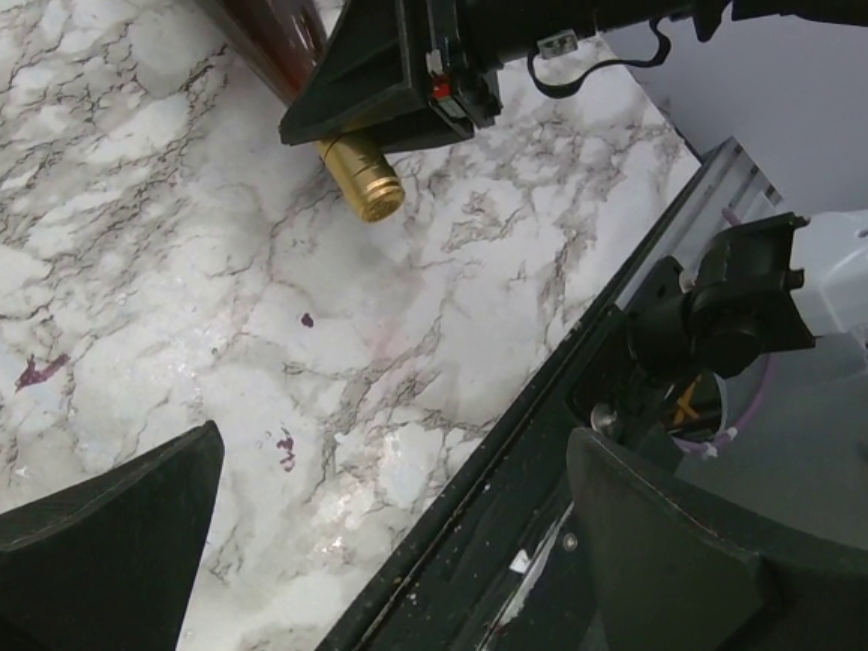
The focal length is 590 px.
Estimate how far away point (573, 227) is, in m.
0.501
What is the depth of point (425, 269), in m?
0.422
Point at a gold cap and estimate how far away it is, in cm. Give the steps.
Location: (357, 164)
Opposite edges: (341, 137), (388, 215)
Size in pixels = sqrt((388 - 341)^2 + (215 - 137)^2) = 91 px
Physical size ≈ 4.5 cm
Depth = focal length * physical size / size in pixels = 590 * 4.5 / 91 = 29.2 cm
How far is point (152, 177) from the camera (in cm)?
35.0
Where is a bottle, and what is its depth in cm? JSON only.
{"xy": [276, 33], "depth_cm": 30.4}
